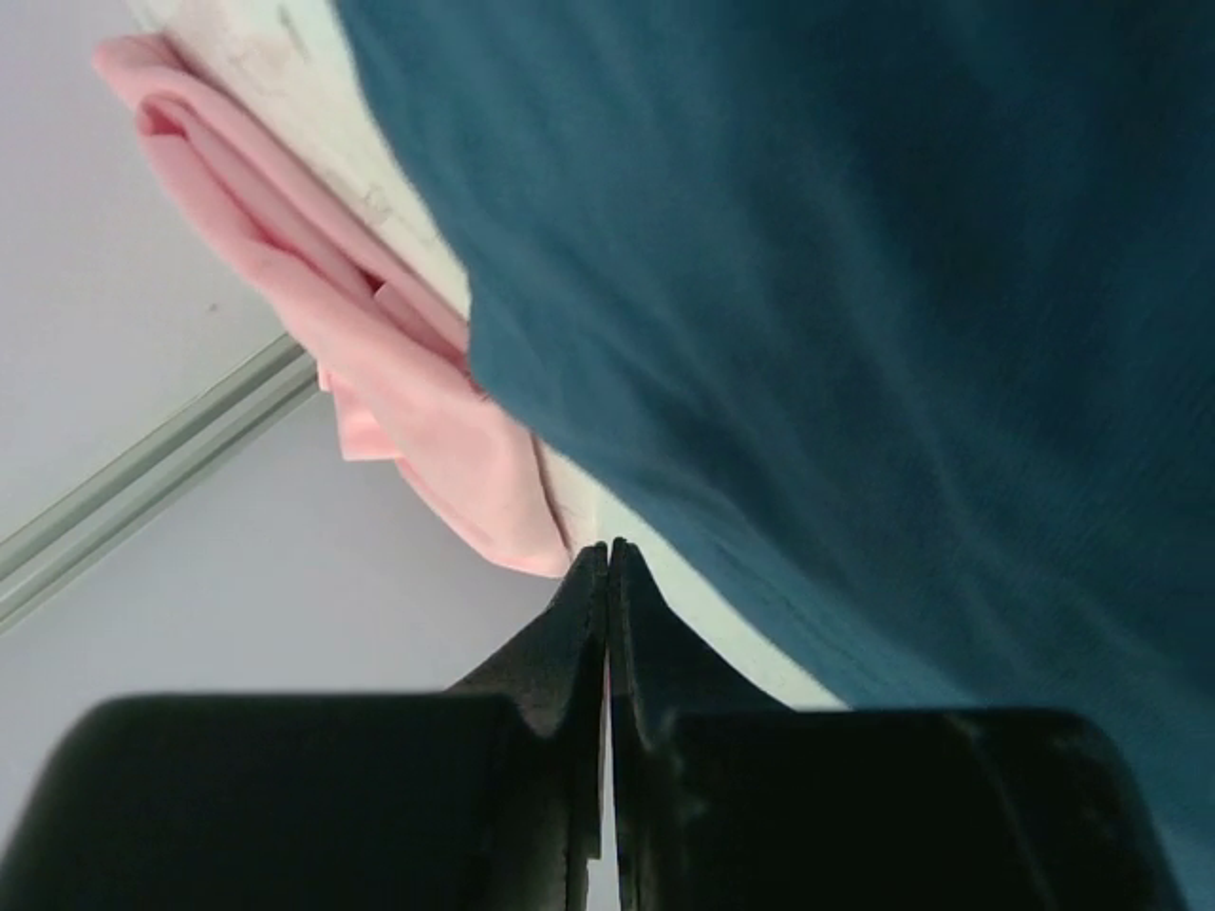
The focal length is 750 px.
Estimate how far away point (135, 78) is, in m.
0.239
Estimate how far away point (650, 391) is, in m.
0.118
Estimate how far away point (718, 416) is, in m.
0.107
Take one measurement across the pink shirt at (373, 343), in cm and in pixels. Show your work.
Real size ≈ 24.0 cm
Edge pixels: (193, 75), (528, 572)
Size in pixels = √((528 - 193)² + (572 - 75)²) = 599 px
